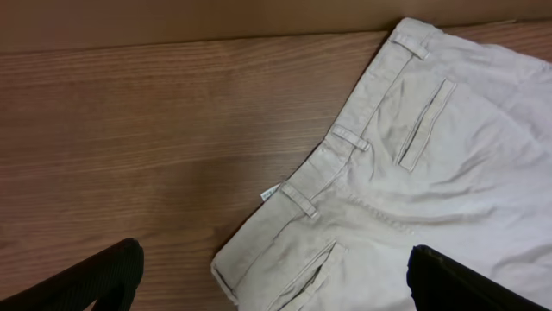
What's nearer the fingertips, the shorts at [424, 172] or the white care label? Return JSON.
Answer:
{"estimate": "white care label"}
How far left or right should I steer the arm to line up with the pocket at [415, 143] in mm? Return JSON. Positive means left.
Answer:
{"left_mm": -186}
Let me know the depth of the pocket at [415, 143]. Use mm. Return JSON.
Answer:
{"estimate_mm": 374}
